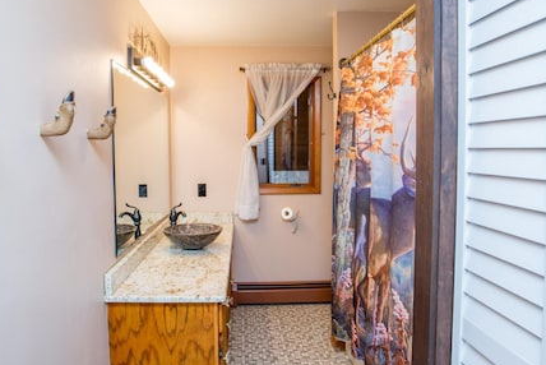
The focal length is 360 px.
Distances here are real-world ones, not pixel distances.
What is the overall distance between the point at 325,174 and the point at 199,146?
1.18 meters

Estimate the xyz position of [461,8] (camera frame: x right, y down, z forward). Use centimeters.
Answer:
(45, -42, 89)

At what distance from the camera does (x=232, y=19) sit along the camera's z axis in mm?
2514

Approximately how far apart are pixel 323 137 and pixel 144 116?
1626mm

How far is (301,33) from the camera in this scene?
2.90m

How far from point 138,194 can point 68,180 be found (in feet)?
2.95

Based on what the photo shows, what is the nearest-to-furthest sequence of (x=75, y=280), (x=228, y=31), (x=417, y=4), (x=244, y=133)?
(x=417, y=4), (x=75, y=280), (x=228, y=31), (x=244, y=133)

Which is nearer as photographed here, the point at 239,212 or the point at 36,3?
the point at 36,3

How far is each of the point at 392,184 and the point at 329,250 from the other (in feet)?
6.01

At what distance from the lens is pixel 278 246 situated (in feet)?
11.1

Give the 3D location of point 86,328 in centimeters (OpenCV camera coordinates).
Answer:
(-76, 59, 144)

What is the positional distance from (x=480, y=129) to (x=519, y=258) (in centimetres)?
29

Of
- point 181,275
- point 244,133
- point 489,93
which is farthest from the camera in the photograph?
point 244,133

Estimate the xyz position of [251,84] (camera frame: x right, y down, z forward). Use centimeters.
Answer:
(-19, -87, 319)

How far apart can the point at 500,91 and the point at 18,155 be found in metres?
1.20

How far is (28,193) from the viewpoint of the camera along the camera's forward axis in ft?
3.36

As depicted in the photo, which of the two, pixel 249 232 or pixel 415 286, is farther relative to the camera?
pixel 249 232

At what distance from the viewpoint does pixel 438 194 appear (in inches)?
36.6

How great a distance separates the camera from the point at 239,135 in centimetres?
328

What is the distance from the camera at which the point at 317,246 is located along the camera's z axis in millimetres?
3438

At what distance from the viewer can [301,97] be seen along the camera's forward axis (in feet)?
11.0

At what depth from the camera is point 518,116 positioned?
0.74 m

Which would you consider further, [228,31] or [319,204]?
[319,204]
